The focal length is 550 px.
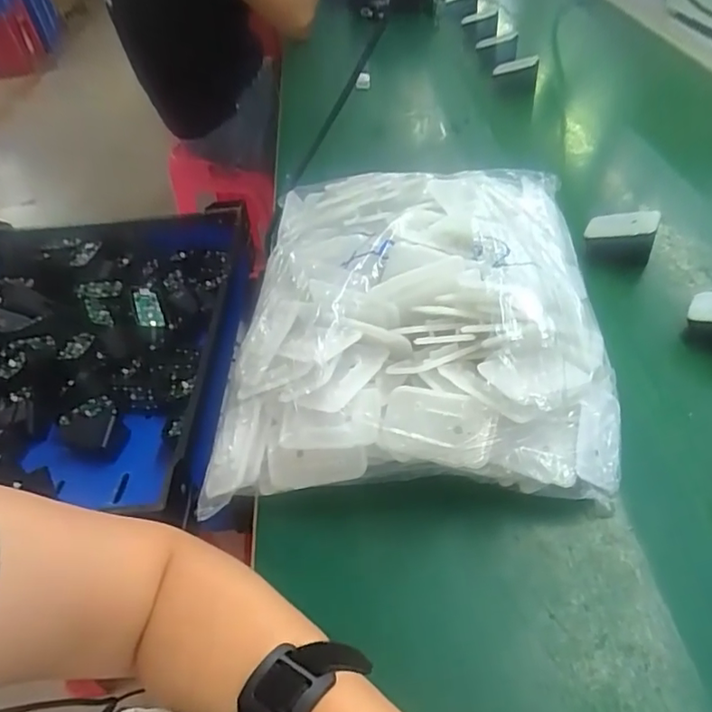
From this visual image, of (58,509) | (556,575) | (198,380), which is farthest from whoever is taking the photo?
(198,380)

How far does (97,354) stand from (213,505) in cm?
45.9

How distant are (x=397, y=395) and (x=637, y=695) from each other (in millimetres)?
213

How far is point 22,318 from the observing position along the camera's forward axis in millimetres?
769

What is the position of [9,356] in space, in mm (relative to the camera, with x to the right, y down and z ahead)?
(-427, 6, 738)

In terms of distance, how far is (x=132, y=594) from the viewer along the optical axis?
0.269m

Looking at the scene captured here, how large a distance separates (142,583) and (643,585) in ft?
0.923

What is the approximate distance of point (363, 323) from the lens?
1.259 ft

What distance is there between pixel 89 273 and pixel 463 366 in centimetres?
66.4

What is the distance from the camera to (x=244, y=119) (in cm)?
120.0

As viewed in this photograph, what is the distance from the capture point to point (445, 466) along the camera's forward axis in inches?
13.69

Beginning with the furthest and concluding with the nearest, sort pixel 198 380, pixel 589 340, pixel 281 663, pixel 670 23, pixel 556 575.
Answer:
pixel 670 23
pixel 198 380
pixel 589 340
pixel 556 575
pixel 281 663

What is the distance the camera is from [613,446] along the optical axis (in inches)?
13.79

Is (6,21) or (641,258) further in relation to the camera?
(6,21)

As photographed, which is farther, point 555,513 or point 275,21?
point 275,21

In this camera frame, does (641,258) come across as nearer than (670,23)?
Yes

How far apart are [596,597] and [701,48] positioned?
3.002ft

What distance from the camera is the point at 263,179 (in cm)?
121.8

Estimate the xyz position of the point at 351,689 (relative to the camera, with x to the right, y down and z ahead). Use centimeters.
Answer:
(-0.2, 15.2, 23.6)

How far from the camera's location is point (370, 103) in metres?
1.076

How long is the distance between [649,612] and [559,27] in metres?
1.161

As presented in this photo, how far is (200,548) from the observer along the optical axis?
0.310 m

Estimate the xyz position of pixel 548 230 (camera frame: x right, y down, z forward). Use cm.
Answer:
(15.3, -9.7, 43.6)
